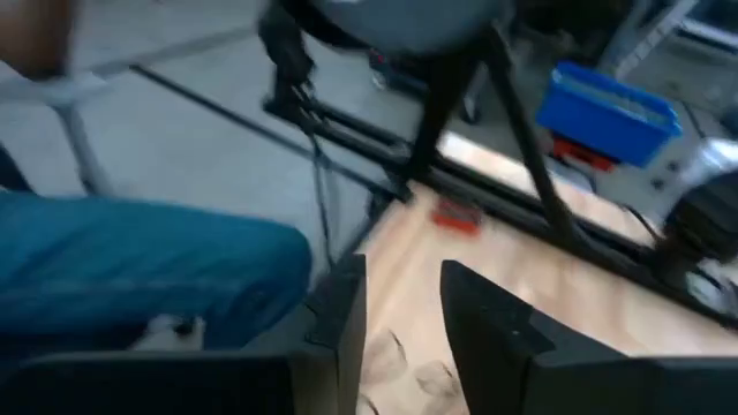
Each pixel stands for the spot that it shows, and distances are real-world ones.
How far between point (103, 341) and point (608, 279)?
2.390 ft

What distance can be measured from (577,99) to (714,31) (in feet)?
10.388

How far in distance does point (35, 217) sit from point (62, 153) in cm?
115.8

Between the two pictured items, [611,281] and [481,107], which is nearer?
[611,281]

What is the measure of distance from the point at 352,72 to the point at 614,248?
229.0cm

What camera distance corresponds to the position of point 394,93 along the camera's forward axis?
2.430 meters

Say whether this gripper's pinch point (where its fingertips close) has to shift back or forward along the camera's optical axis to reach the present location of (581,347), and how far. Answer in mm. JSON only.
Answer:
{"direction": "back", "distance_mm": 49}

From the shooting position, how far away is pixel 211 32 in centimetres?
254.6

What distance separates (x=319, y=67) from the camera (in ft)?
8.171

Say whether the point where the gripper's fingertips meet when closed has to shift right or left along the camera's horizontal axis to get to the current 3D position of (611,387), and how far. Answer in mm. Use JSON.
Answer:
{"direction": "right", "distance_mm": 17}

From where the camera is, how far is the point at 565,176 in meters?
1.895

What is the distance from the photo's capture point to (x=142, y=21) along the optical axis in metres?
2.457

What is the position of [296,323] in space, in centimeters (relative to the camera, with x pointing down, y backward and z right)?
(2.0, -6.6, -1.3)

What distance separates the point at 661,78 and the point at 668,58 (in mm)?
305

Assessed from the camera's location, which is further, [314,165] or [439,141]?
[314,165]

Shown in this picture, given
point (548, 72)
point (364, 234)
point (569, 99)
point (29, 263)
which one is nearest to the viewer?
point (364, 234)

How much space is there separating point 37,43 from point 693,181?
3.116 ft

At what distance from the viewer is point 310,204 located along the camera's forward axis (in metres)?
1.551

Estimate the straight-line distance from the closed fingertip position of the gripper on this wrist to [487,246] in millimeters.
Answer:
411

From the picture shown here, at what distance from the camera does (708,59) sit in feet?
11.782

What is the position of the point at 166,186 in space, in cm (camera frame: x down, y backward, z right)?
(-9.1, -145.4, -80.0)

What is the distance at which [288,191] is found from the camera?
1579 millimetres

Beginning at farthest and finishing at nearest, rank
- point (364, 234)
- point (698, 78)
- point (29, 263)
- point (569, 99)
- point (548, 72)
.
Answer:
point (698, 78)
point (548, 72)
point (569, 99)
point (29, 263)
point (364, 234)

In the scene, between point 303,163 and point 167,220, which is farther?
point 303,163

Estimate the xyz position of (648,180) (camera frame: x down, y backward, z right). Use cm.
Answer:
(-17.6, -223.7, 168.2)

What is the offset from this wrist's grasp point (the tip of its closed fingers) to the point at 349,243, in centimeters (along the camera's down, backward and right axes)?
(2.3, -33.9, -3.6)

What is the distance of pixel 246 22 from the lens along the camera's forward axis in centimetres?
278.8
